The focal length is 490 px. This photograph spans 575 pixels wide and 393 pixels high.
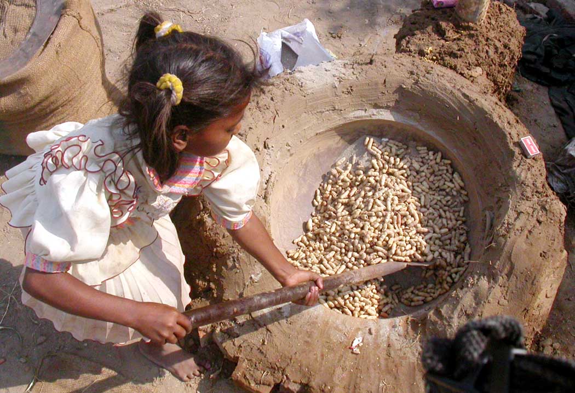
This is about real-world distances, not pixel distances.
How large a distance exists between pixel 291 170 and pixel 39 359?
5.30ft

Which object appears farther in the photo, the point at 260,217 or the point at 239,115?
the point at 260,217

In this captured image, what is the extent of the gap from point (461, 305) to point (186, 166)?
1.23 meters

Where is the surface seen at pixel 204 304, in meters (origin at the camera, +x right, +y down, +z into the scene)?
(-0.41, 0.54, 2.45)

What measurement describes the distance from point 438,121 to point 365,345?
128 centimetres

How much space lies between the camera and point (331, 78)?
2.68 meters

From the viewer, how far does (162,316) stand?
1646 millimetres

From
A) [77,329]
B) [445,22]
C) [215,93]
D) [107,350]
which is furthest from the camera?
[445,22]

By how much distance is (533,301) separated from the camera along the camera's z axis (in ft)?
6.59

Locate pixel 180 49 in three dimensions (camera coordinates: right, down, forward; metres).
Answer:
(-0.31, -0.43, 1.45)

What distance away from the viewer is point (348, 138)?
9.41ft

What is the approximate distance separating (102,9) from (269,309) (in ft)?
11.0

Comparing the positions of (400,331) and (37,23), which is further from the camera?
(37,23)

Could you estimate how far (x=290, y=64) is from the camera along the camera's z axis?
3.56 meters

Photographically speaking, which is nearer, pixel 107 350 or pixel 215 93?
pixel 215 93

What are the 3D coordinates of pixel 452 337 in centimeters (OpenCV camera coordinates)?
(65, 55, 194)

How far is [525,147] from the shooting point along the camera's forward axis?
2307 millimetres

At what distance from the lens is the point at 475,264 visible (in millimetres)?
2172

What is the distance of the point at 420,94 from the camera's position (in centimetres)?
262

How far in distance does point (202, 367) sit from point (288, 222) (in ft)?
2.83

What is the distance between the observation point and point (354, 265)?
2543 millimetres

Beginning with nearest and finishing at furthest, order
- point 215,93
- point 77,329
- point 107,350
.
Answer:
point 215,93
point 77,329
point 107,350

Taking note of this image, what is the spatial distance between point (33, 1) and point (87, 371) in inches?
80.7
